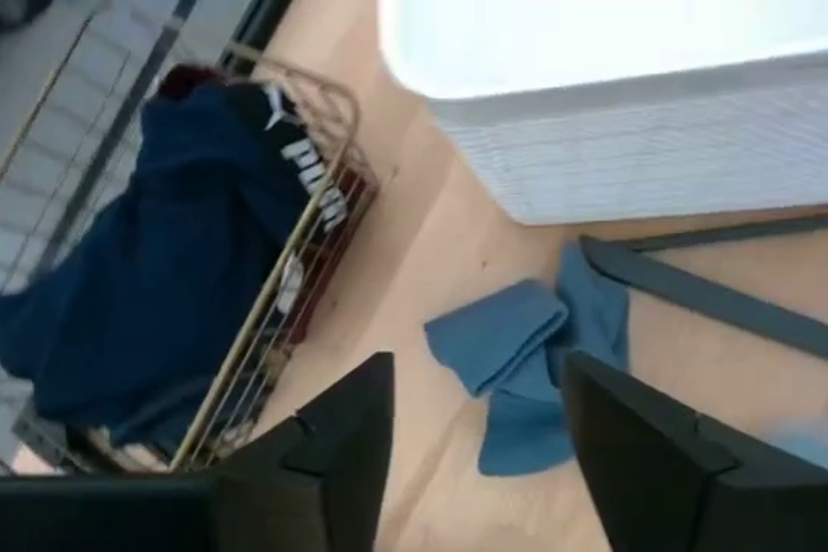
Operator: To tow the navy garment near (x=149, y=292) toward the nearer side edge of the picture, do you pull it right?
Robot: No.
Operator: For the part of the white bin near (x=670, y=108) to be deleted by the crop, which half of the frame should be trimmed off, right or left?
Robot: Right.
